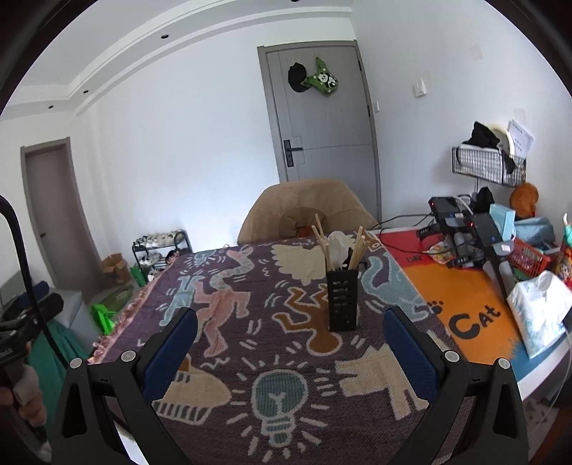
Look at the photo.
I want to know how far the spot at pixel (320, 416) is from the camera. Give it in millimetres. 214 mm
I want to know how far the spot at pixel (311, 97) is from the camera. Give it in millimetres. 1523 mm
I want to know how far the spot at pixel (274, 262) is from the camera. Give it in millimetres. 615 mm
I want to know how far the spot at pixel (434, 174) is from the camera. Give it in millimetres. 928 mm
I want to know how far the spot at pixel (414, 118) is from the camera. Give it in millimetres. 957 mm
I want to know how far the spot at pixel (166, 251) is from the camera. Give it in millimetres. 2018 mm
